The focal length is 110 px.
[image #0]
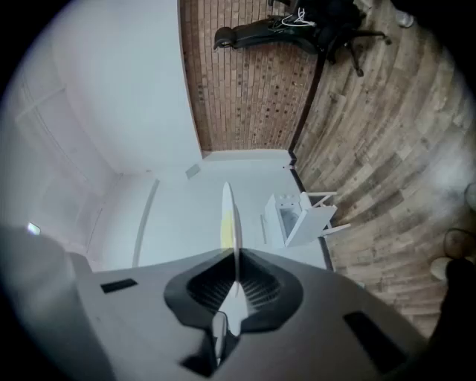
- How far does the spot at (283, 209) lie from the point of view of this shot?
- The camera is 0.93 m from the spot at (283, 209).
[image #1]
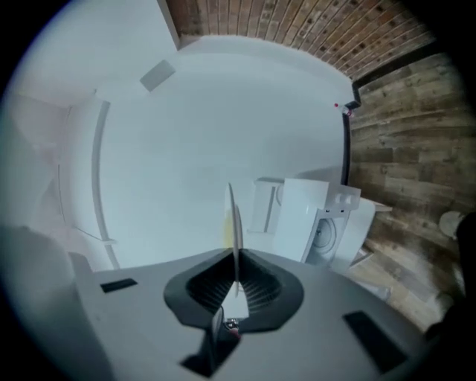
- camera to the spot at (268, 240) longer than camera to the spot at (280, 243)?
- yes
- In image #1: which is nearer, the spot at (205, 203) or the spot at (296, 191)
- The spot at (296, 191) is the nearer one.
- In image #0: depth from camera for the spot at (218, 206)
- Estimated at 1.25 m.
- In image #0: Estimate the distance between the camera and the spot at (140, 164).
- Close to 1.31 m.
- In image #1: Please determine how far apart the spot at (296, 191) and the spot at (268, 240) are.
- Straight line: 0.42 m.
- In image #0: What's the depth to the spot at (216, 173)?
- It's about 1.53 m away.
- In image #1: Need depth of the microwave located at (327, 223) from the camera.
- 0.49 m, roughly.
